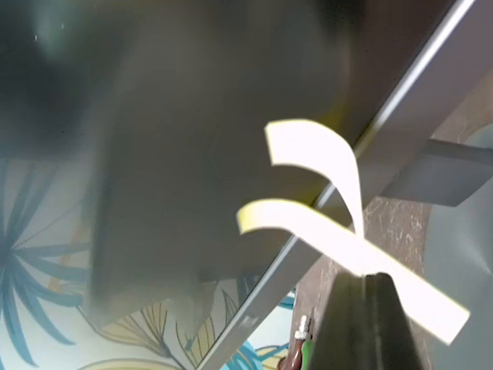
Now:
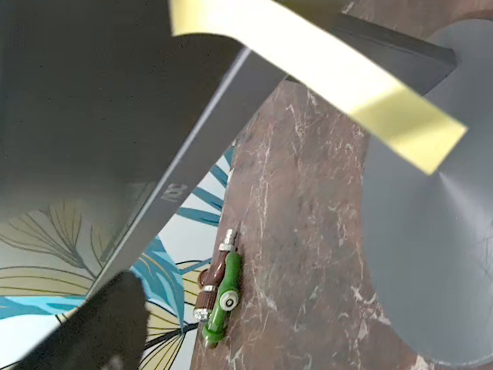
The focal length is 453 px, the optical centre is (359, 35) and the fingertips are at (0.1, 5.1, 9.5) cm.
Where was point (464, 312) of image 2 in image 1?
out of view
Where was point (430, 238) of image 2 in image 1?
[492, 341]
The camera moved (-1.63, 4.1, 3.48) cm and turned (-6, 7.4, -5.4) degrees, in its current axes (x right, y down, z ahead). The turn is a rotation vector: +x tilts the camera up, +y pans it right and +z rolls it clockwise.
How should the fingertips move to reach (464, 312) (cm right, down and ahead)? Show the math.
Match in image 1: out of view, so can't triangulate
Estimated depth ≈ 25.1 cm
Right of the camera ≈ 5.8 cm
Down from the camera ≈ 14.3 cm
From the fingertips = (right, down, depth) - fingertips = (5.8, 14.3, 25.1) - (0.1, 5.1, 9.5) = (5.7, 9.2, 15.6) cm
Between the fingers? no
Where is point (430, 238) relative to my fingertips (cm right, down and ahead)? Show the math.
Match in image 1: (492, 341)
Lens distortion: small, but non-square pixels can throw off triangulation
Estimated depth ≈ 29.0 cm
Right of the camera ≈ 4.5 cm
Down from the camera ≈ 12.1 cm
From the fingertips = (right, down, depth) - fingertips = (4.5, 12.1, 29.0) - (0.1, 5.1, 9.5) = (4.4, 7.0, 19.5) cm
Between the fingers? no
